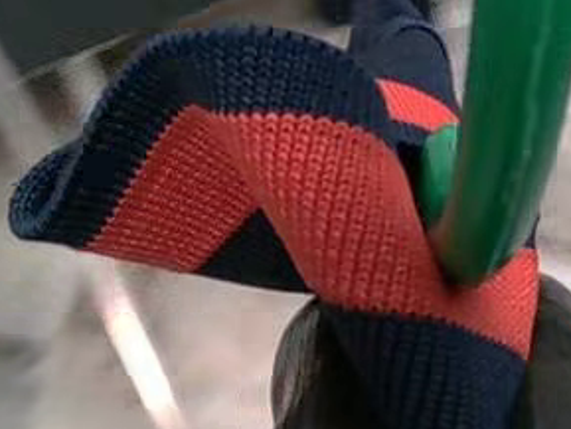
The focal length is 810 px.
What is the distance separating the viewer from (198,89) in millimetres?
68

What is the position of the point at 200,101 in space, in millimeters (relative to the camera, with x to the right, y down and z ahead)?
(-7, -9, 68)

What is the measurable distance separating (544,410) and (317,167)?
0.026 meters

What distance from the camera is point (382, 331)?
0.197ft

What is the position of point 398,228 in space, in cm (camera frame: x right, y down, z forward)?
(0.9, 0.1, 6.1)

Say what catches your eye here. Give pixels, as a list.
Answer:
- green plastic hanger (516, 26)

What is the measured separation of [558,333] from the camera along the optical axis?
0.224 feet

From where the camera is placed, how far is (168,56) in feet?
0.226

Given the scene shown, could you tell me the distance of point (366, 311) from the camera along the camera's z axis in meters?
0.060

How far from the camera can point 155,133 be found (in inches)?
2.85

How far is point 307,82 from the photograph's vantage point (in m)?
0.065

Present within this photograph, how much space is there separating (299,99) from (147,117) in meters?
0.015

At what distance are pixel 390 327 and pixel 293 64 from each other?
0.022 meters

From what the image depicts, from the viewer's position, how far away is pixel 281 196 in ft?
0.208
